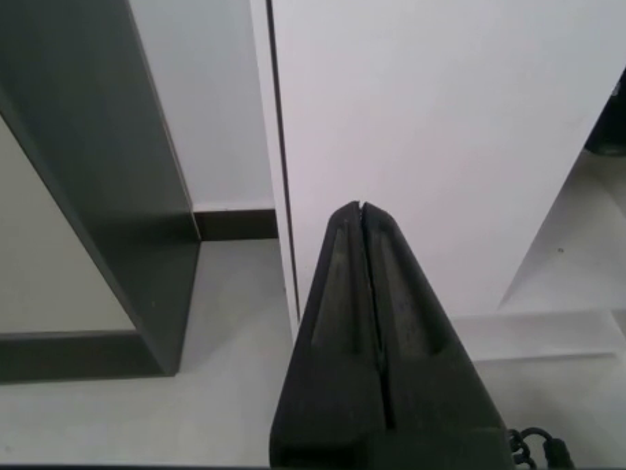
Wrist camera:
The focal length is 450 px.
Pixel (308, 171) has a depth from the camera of 13 inches.
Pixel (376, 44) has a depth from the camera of 10 inches.
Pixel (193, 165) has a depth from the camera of 24 inches.
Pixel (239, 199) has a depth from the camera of 26 inches.
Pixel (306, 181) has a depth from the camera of 13 inches.
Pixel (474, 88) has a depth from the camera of 11 inches.
